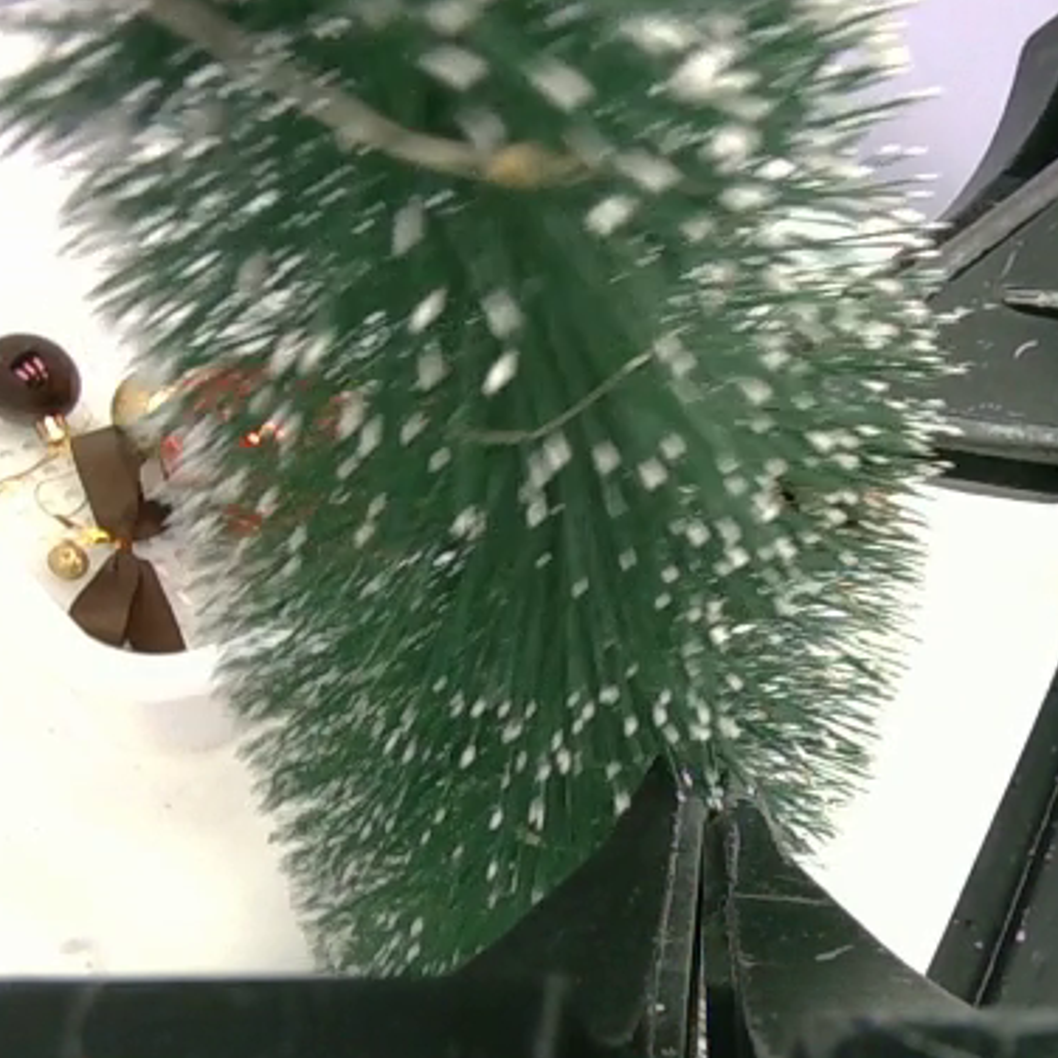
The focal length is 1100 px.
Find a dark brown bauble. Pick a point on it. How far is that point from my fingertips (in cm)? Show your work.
Where the fingertips would meet: at (699, 793), depth ≈ 14.9 cm
Dark brown bauble: at (32, 384), depth ≈ 43.1 cm
Forward = object depth − fingertip depth = 43.1 − 14.9 = 28.2 cm
Right of the fingertips ≈ -26.3 cm
Down from the fingertips ≈ -12.5 cm
Distance = √(forward² + right² + down²) = √(28.2² + (-26.3)² + (-12.5)²) = 40.5 cm
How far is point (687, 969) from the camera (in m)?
0.084
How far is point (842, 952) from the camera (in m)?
0.085
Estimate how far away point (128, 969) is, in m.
0.345
